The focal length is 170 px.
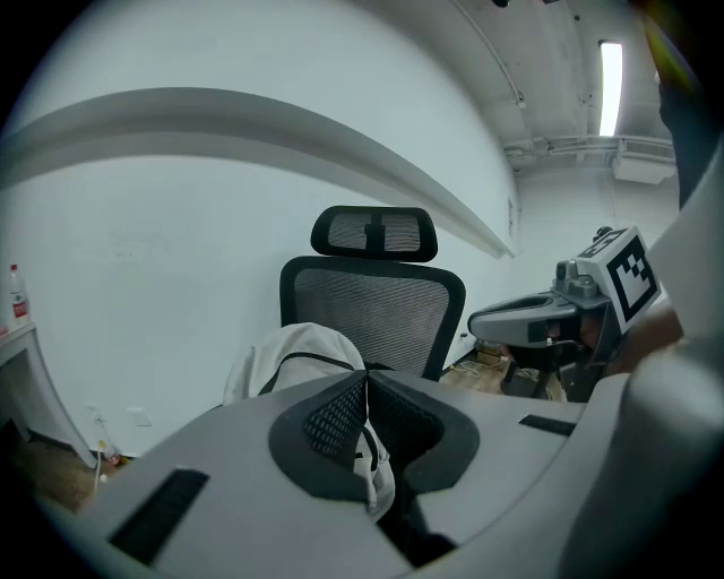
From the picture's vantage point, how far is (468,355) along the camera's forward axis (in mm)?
1712

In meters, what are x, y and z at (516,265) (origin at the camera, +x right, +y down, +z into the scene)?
(2.811, -0.427, 2.488)

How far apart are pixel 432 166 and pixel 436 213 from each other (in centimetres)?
31.9

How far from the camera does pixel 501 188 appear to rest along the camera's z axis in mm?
1458

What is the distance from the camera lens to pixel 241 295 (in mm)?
462

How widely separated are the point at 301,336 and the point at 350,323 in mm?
220

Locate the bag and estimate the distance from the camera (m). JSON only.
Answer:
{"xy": [294, 355], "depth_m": 0.246}

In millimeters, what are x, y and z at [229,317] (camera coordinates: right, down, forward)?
(-413, 89, 448)

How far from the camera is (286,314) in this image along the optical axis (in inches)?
18.82

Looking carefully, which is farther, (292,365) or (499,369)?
(499,369)

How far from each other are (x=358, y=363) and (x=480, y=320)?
20.6cm

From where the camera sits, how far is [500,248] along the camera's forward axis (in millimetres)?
1802

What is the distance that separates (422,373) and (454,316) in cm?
17.6

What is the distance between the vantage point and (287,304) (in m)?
0.478

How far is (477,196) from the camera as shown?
103.6 centimetres

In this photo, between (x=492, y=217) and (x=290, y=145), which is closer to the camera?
(x=290, y=145)

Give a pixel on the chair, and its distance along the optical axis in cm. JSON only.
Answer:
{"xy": [375, 304], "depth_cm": 45.3}

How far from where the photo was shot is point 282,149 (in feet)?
1.468

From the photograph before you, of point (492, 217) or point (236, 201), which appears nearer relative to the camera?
point (236, 201)
